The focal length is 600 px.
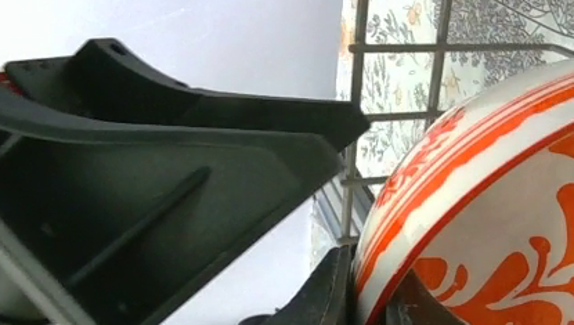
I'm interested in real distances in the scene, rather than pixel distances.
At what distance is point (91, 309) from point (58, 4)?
485 millimetres

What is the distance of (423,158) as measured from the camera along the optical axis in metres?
0.115

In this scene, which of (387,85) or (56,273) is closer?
(56,273)

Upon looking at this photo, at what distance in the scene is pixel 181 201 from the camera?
17.0 centimetres

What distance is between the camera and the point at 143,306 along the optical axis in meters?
0.175

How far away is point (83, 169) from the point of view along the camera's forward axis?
0.564 feet

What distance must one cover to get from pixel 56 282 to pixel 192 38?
19.10 inches

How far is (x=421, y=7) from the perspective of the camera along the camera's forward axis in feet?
1.305

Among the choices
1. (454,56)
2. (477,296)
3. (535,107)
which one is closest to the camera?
(535,107)

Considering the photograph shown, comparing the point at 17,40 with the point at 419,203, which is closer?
the point at 419,203

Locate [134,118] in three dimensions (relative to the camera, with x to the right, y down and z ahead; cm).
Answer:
(-5.9, -1.7, 24.9)

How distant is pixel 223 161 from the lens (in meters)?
0.167

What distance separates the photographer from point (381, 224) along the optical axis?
0.378 feet

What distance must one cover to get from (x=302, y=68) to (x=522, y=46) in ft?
1.295

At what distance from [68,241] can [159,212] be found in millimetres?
27

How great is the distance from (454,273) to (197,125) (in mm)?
128

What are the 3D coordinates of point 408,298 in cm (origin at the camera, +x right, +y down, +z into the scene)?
(2.2, 2.4, 10.3)

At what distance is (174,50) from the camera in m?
0.626

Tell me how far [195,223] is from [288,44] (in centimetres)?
49.5

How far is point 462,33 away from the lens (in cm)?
34.3

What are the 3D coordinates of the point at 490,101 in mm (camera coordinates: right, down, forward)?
(40, -12, 113)

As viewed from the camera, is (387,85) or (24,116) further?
(387,85)

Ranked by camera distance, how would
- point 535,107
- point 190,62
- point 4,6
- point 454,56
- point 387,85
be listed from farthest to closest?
point 190,62
point 4,6
point 387,85
point 454,56
point 535,107
